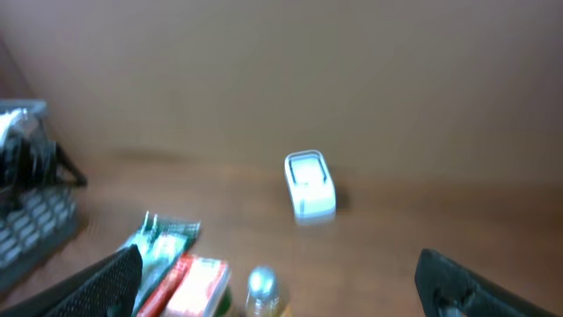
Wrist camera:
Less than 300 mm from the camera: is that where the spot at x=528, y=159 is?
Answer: no
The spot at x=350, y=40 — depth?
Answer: 562 mm
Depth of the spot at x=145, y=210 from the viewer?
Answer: 687 mm
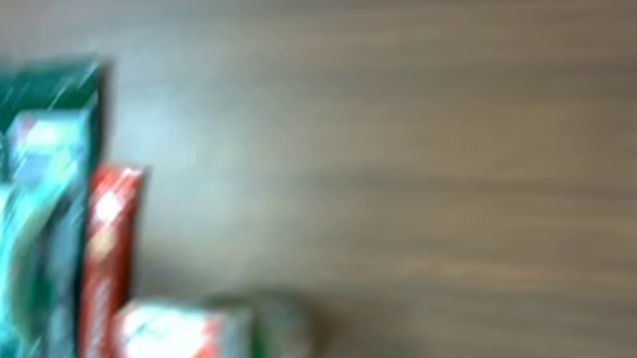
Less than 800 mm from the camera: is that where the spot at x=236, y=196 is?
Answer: yes
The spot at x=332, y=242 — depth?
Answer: 358 mm
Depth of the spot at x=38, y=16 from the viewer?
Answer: 442 mm
